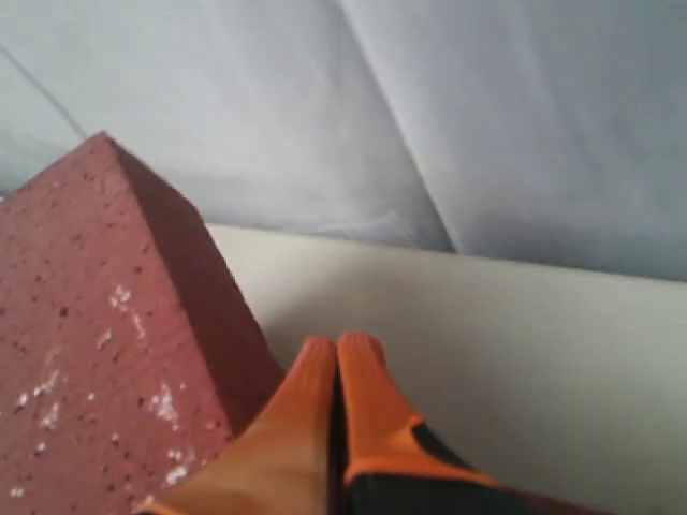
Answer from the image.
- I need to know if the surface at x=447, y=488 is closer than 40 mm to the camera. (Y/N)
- N.
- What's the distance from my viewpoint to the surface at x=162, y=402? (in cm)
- Approximately 11.1 cm.
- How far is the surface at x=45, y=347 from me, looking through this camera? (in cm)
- Approximately 12.9 cm.
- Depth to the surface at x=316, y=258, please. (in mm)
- Approximately 238 mm.
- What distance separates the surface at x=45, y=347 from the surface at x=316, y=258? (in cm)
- Approximately 12.5 cm.
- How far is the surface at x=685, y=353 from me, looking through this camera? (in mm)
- Approximately 172 mm.
